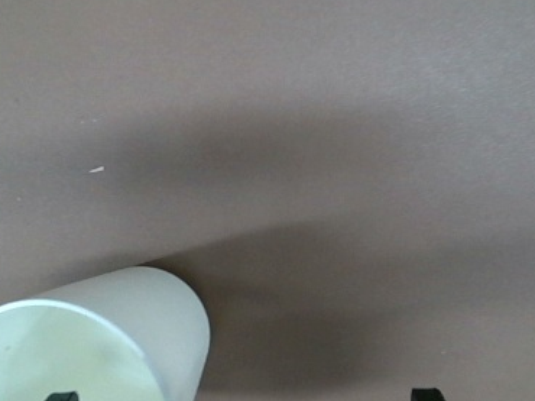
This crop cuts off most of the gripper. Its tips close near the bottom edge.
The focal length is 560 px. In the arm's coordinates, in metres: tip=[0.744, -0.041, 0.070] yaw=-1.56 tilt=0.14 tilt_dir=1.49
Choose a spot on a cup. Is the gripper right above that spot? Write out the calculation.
Cup: pixel (5, 365)
Where the gripper would land: (280, 317)
Offset right in the image ≈ -0.090 m
Offset up in the image ≈ -0.003 m
Image right, in the arm's axes = (cos(yaw), sin(yaw)) = (cos(-1.56), sin(-1.56)) = (0.011, -1.000)
Image up, in the arm's axes = (-sin(yaw), cos(yaw)) = (1.000, 0.011)
Move = offset right × image right + offset up × image up = -0.090 × (0.011, -1.000) + (-0.003) × (1.000, 0.011) = (-0.004, 0.090) m
Target = tip + move = (0.744, -0.041) + (-0.004, 0.090) = (0.740, 0.049) m
Length of the move = √((-0.004)² + 0.090²) = 0.090 m
Lined up (within 0.02 m)? 0.090 ≥ 0.02, so no
